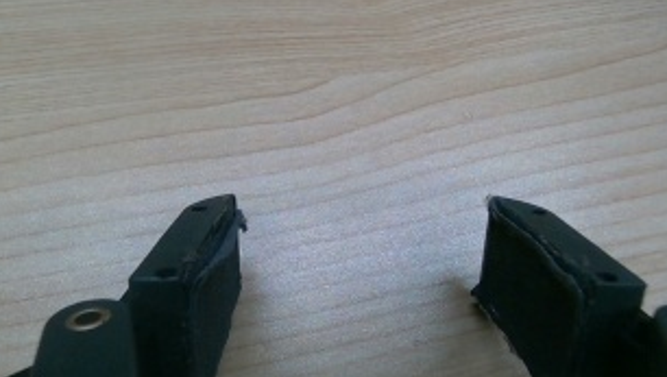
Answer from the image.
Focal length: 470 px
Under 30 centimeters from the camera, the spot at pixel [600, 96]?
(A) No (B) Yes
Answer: B
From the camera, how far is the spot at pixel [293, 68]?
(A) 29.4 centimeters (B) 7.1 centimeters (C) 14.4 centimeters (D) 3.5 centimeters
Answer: C
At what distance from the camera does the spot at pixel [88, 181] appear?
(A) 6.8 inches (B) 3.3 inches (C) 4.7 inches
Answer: C
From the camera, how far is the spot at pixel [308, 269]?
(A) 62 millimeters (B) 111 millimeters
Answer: B
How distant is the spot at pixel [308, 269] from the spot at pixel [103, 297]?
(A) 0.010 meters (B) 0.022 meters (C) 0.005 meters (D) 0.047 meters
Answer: D
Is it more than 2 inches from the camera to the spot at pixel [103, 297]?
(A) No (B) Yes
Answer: B
